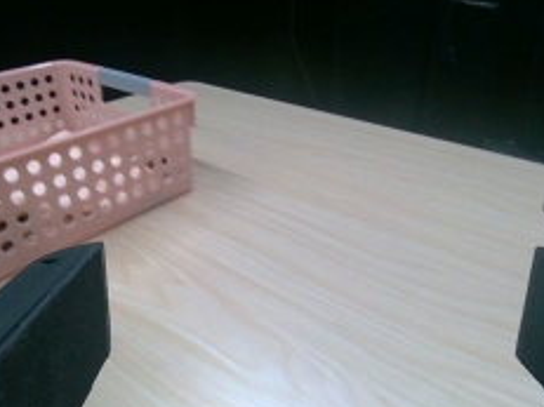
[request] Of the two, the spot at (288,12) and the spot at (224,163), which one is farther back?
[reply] The spot at (288,12).
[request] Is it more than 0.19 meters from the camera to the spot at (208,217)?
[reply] Yep.
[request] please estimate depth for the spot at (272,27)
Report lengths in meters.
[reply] 1.68 meters.
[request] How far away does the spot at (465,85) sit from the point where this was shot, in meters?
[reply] 1.71 meters.
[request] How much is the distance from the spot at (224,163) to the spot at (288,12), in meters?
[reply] 1.27 meters.
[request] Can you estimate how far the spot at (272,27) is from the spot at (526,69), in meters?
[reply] 1.15 meters.
